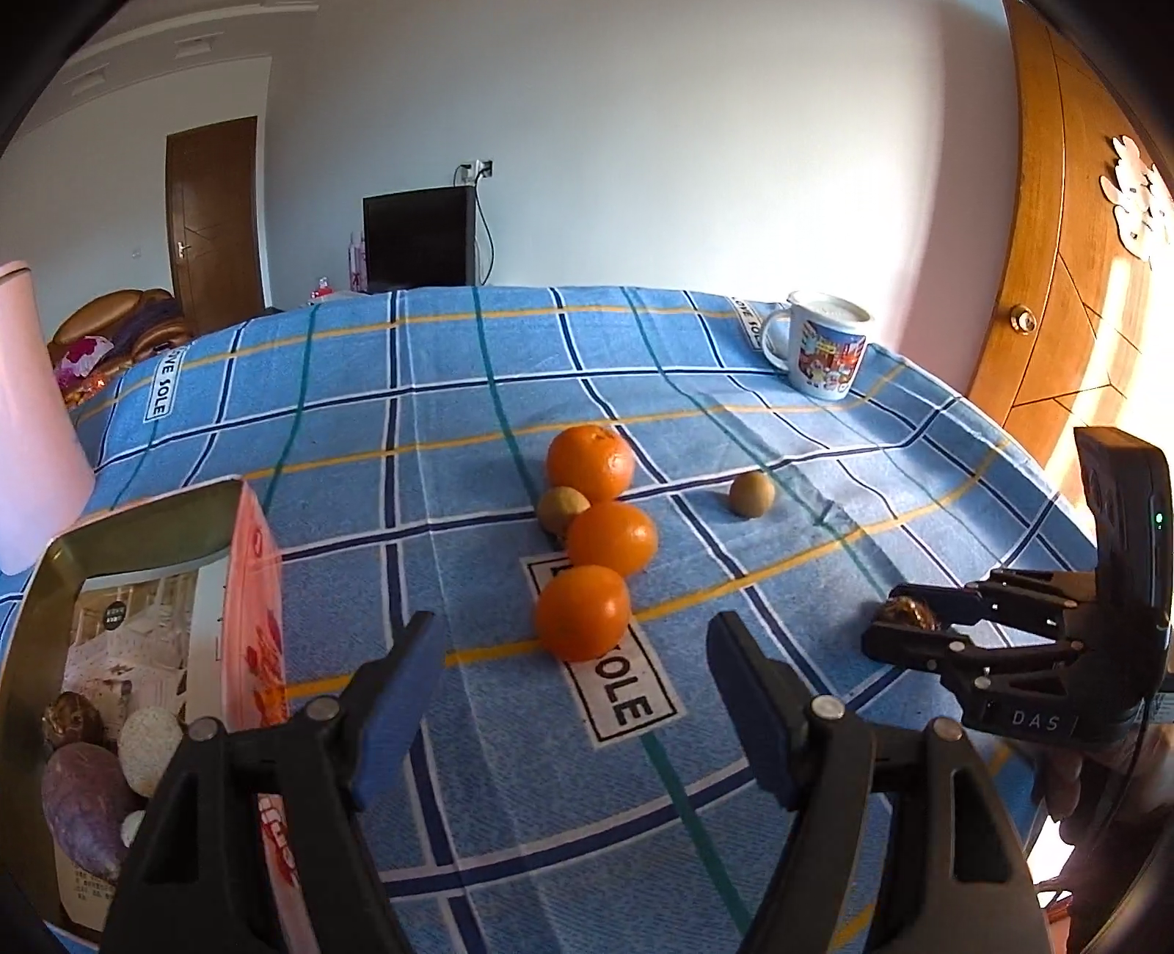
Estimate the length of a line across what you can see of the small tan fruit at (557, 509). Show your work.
Physical span ≈ 2.3 cm
Endpoints: (542, 528), (574, 490)
Apparent span = √((574 − 542)² + (528 − 490)²) = 50 px
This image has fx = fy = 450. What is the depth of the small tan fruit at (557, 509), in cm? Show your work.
Distance from the camera = focal length × physical span ÷ apparent span = 450 × 2.3 ÷ 50 = 20.7 cm
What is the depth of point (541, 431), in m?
0.296
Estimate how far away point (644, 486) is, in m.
0.258
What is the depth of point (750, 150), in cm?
83.0
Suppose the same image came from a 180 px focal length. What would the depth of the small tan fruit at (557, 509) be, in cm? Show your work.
Distance from the camera = focal length × physical span ÷ apparent span = 180 × 2.3 ÷ 50 = 8.3 cm
